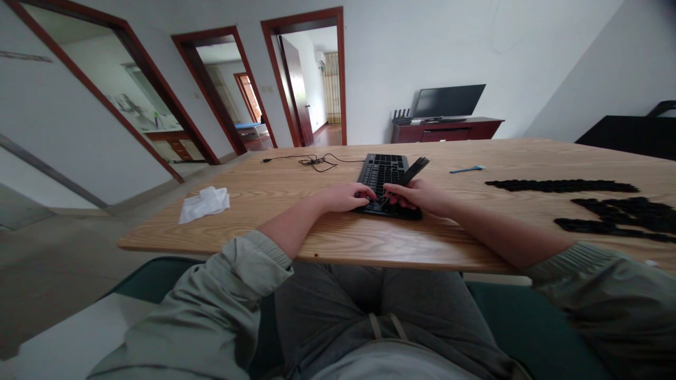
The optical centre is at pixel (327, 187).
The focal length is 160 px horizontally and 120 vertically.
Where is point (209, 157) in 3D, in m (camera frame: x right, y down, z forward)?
(-1.907, -0.651, 2.625)

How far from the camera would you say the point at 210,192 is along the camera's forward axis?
0.467 m

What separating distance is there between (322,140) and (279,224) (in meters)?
5.131

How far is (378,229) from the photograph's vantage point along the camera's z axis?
0.306m

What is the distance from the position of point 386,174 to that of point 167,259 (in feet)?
3.177

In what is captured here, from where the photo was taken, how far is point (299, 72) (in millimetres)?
2459

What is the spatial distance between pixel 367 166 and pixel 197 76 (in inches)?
118.43

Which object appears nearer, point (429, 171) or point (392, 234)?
point (392, 234)

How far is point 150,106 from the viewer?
8.303 feet

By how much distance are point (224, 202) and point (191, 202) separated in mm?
101

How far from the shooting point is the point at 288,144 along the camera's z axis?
267.8cm

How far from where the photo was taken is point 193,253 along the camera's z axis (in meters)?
0.304

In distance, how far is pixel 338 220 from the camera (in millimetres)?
334

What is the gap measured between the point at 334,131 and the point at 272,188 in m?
5.987

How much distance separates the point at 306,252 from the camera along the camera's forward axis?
273 mm

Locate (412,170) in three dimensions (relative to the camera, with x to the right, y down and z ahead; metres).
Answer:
(0.166, -0.044, 0.316)

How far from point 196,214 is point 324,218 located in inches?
12.38

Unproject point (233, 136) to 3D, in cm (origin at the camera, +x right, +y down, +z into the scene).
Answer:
(-163.5, -119.2, 285.1)

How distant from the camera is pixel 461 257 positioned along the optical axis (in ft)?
0.804
